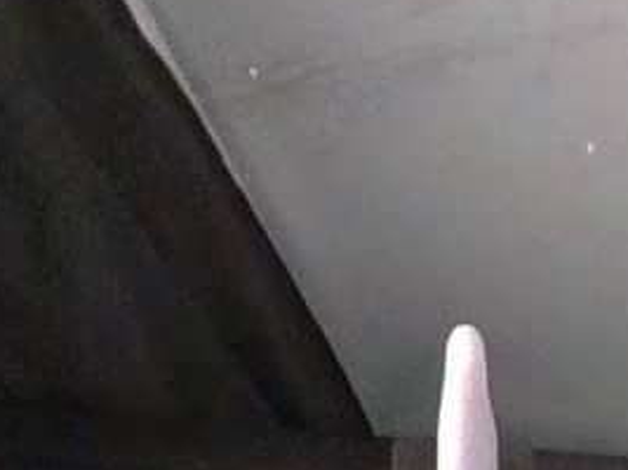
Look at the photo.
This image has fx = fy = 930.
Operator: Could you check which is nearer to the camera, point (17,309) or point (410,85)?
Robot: The closer one is point (410,85).
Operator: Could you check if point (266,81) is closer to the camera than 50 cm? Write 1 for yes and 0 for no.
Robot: 0
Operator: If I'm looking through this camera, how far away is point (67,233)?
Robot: I'd say 100.1 cm.
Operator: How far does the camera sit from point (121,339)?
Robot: The depth is 104.4 cm.
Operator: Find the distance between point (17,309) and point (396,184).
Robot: Roughly 41.3 cm in a straight line.
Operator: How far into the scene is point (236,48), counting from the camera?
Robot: I'd estimate 93.3 cm.
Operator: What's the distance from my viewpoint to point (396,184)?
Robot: Estimated at 91.2 cm.
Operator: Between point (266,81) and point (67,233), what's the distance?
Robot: 26.7 cm
